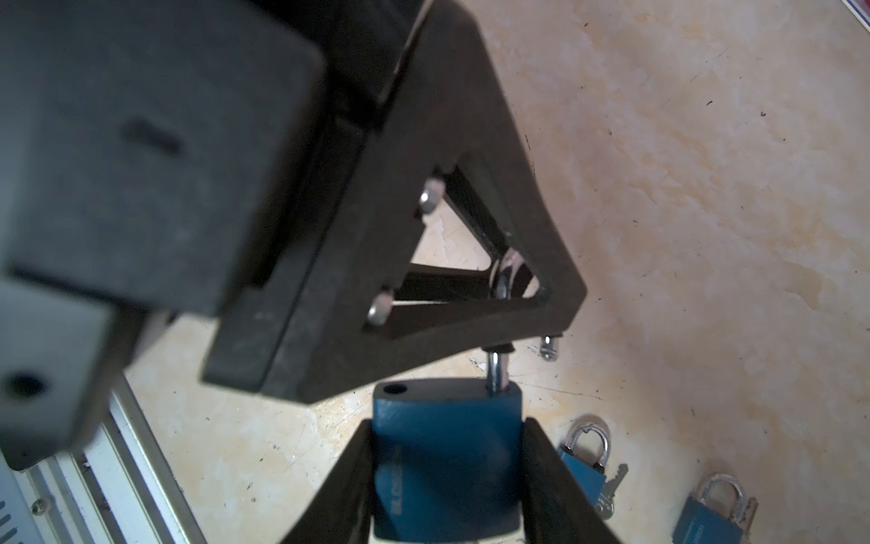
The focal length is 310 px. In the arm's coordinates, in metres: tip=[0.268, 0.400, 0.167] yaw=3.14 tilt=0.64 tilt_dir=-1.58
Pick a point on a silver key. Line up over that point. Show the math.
Silver key: pixel (605, 499)
Spot straight below the gripper: (437, 440)
Offset right in the picture ≈ 0.128 m
Offset up in the picture ≈ -0.092 m
Picture right, in the arm's axes = (cos(yaw), sin(yaw)) = (cos(3.14), sin(3.14)) = (-1.000, 0.002)
Picture up, in the arm's axes = (-sin(yaw), cos(yaw)) = (-0.002, -1.000)
Move = offset right × picture right + offset up × picture up = 0.128 × (-1.000, 0.002) + (-0.092) × (-0.002, -1.000) = (-0.128, 0.092) m
New position = tip + move = (0.268, 0.400) + (-0.128, 0.092) = (0.140, 0.492) m
Distance to move = √((-0.128)² + 0.092²) = 0.158 m
Lined up to begin with (within 0.02 m)? 0.158 ≥ 0.02, so no
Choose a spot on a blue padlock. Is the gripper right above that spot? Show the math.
Blue padlock: pixel (587, 473)
Spot straight below the gripper: (437, 440)
Offset right in the picture ≈ 0.110 m
Offset up in the picture ≈ -0.069 m
Picture right, in the arm's axes = (cos(yaw), sin(yaw)) = (cos(3.14), sin(3.14)) = (-1.000, 0.002)
Picture up, in the arm's axes = (-sin(yaw), cos(yaw)) = (-0.002, -1.000)
Move = offset right × picture right + offset up × picture up = 0.110 × (-1.000, 0.002) + (-0.069) × (-0.002, -1.000) = (-0.110, 0.069) m
New position = tip + move = (0.268, 0.400) + (-0.110, 0.069) = (0.158, 0.469) m
Distance to move = √((-0.110)² + 0.069²) = 0.130 m
Lined up (within 0.02 m)? 0.130 ≥ 0.02, so no
